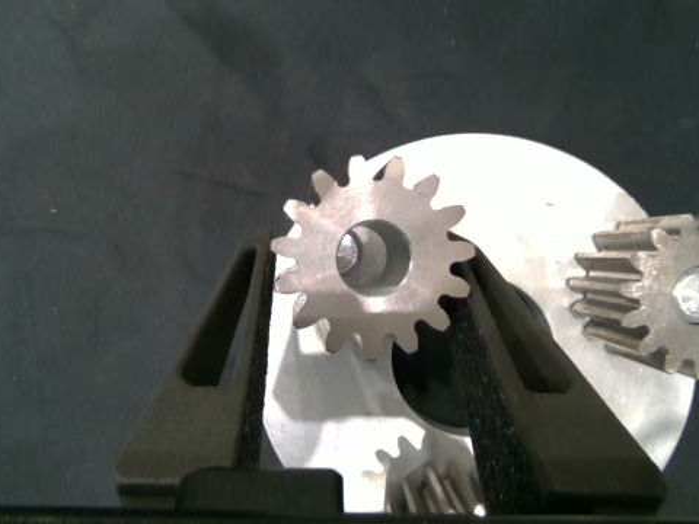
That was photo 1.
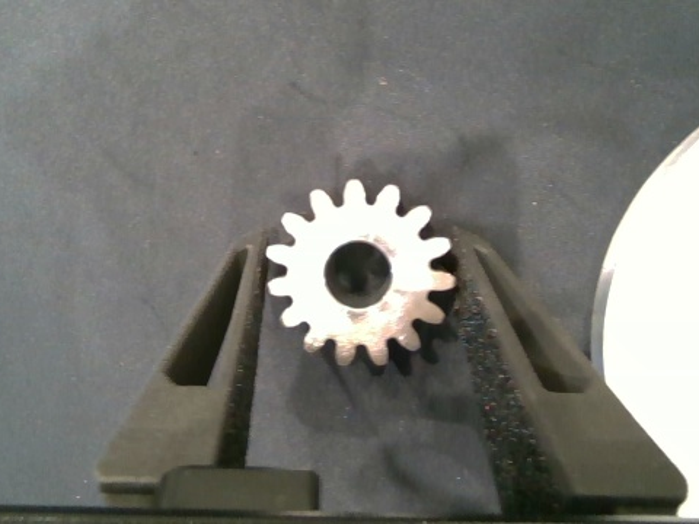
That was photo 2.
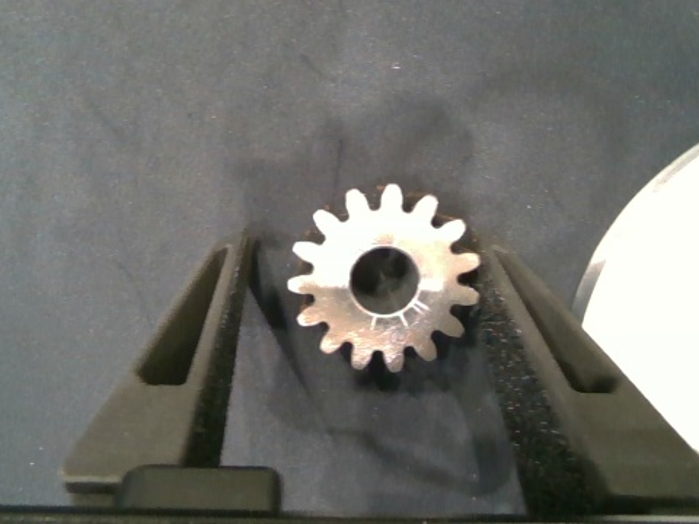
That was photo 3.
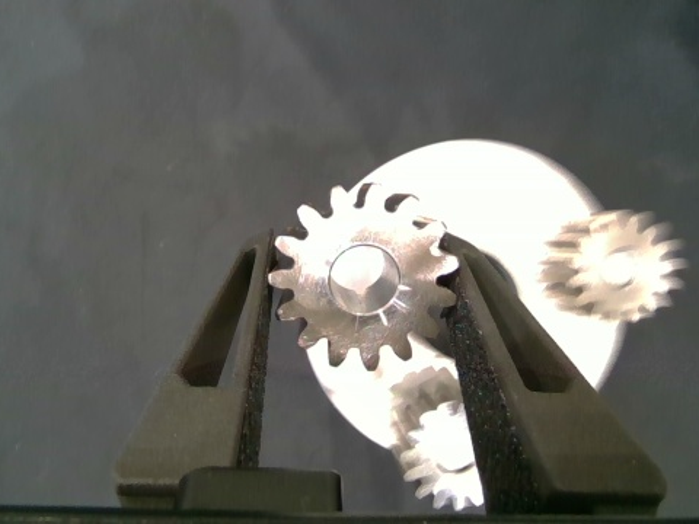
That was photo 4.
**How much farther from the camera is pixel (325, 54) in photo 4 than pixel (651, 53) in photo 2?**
0.086 m.

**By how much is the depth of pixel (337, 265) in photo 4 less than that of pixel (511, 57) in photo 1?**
0.053 m.

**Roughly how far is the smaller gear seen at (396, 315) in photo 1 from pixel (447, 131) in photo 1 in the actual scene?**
0.083 m.

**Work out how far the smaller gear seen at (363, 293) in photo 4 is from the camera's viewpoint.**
0.106 m.

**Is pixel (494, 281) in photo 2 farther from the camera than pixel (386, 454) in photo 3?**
No.

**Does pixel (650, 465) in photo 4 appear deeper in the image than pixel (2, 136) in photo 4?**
No.

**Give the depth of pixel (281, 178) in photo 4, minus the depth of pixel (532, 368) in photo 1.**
0.118 m.

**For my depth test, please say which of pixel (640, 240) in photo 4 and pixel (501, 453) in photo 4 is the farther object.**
Pixel (640, 240) in photo 4.

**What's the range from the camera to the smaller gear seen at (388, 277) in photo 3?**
0.123 m.

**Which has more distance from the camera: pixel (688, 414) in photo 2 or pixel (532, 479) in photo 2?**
Pixel (688, 414) in photo 2.

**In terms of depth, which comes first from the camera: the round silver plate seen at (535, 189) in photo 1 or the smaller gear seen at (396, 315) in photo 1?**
The smaller gear.

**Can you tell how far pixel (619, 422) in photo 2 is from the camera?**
0.074 m.

